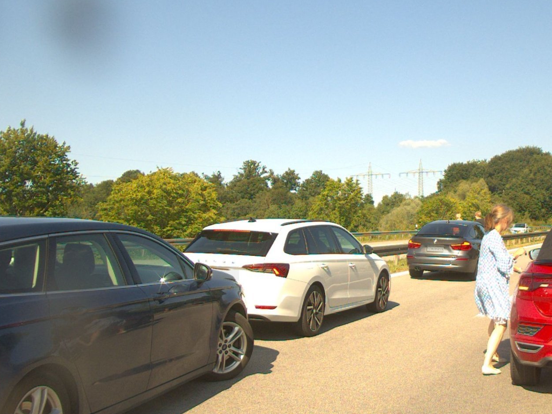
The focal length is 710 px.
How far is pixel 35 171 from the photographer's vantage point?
4190 centimetres

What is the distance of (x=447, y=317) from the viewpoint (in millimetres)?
10822

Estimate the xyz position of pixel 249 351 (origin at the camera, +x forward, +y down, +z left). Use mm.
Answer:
(6772, 1311, 248)

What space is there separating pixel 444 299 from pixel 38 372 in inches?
413

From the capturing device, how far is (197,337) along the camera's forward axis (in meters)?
5.93

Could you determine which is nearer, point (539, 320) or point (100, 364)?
point (100, 364)

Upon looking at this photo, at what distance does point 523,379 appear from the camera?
6.01 metres

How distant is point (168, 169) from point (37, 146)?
10843 millimetres

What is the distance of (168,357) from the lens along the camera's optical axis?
5440 mm

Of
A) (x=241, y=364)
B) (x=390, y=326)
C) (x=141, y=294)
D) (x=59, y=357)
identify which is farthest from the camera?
(x=390, y=326)

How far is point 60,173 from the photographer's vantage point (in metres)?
40.9

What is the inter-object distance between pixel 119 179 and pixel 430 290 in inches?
1476

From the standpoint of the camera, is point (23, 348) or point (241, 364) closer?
point (23, 348)

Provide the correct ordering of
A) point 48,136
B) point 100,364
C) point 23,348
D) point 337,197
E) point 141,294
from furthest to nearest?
1. point 337,197
2. point 48,136
3. point 141,294
4. point 100,364
5. point 23,348

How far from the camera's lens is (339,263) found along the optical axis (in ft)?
32.5

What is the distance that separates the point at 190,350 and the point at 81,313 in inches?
58.2

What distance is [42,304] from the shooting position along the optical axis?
13.7 feet

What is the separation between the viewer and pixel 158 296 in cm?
532

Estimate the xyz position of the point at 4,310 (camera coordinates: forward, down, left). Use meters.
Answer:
(3.89, 0.52, 1.43)

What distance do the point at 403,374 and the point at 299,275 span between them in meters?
2.21

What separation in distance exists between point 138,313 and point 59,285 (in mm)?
668

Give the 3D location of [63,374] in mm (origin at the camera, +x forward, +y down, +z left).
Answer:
(4357, 955, 1267)

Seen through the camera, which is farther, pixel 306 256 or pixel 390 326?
pixel 390 326
